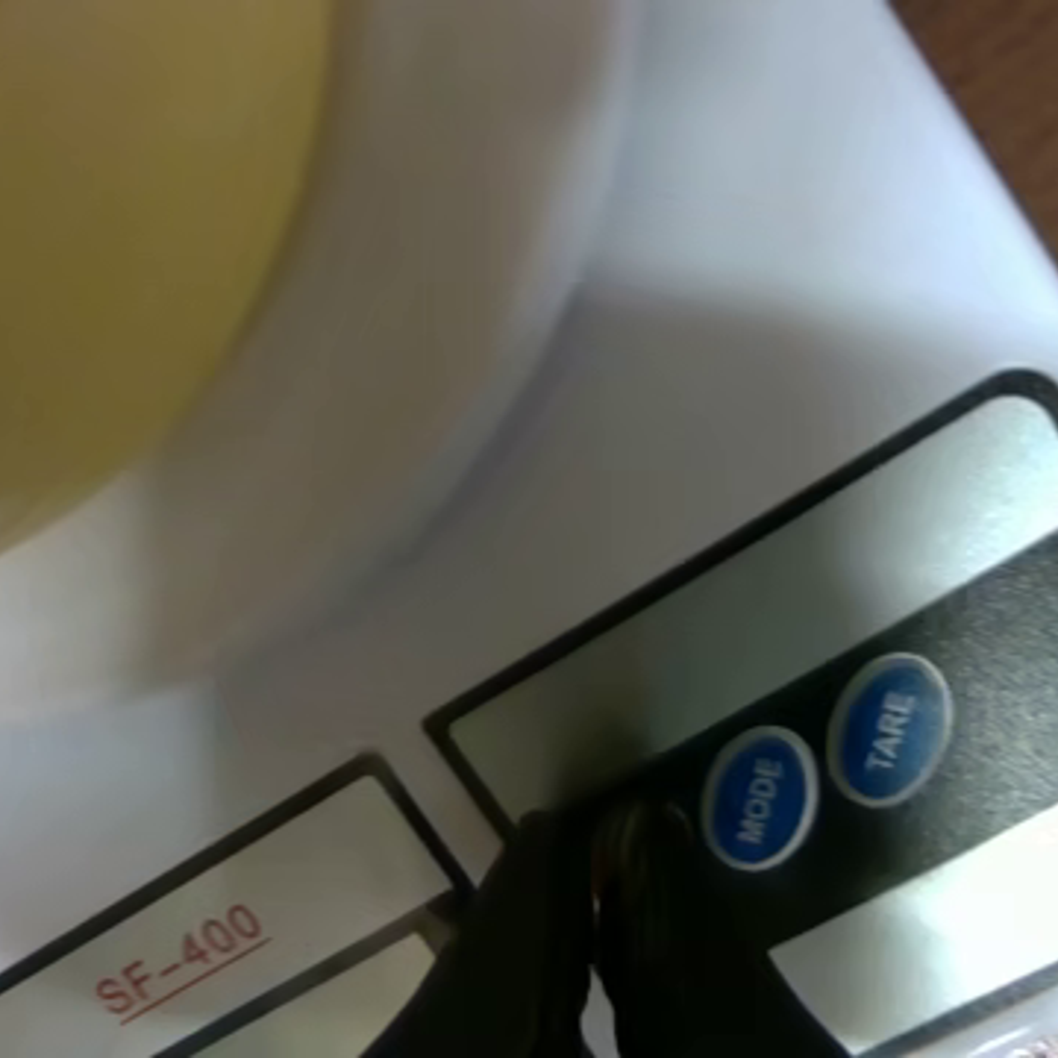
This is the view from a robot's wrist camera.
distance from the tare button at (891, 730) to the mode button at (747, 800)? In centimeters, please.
Around 1.5 centimeters.
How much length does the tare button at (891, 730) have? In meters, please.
Around 0.015 meters.
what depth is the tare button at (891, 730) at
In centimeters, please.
Around 9.0 centimeters.
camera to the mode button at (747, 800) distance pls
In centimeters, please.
Around 9.2 centimeters.
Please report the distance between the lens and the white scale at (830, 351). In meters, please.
Around 0.084 meters.
